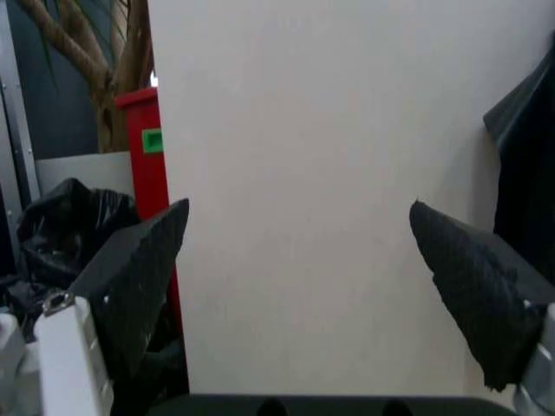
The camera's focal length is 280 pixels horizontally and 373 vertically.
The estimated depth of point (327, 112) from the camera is 0.434 metres.
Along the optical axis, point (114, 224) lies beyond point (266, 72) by 0.183 metres.
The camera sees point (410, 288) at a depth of 0.436 metres.
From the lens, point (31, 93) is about 0.838 metres away.
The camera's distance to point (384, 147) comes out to 0.421 metres.
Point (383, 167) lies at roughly 0.423 metres from the camera.
